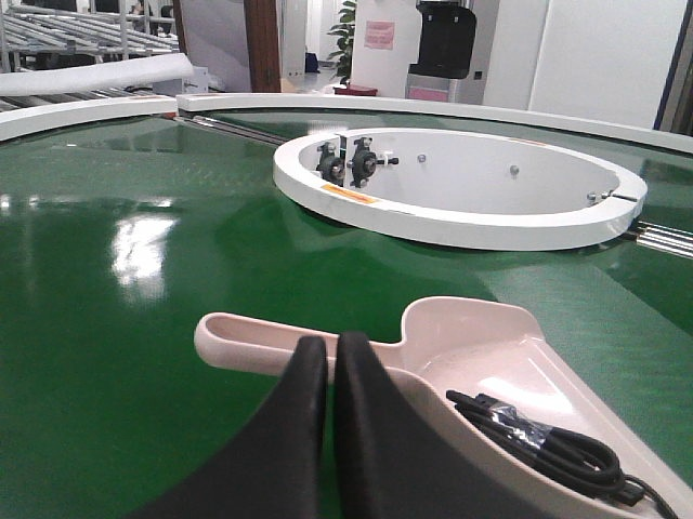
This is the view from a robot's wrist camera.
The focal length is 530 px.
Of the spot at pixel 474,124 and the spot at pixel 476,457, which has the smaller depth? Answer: The spot at pixel 476,457
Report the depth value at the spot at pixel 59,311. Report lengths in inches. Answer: 17.5 inches
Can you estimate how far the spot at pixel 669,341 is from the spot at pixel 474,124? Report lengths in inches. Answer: 45.5 inches
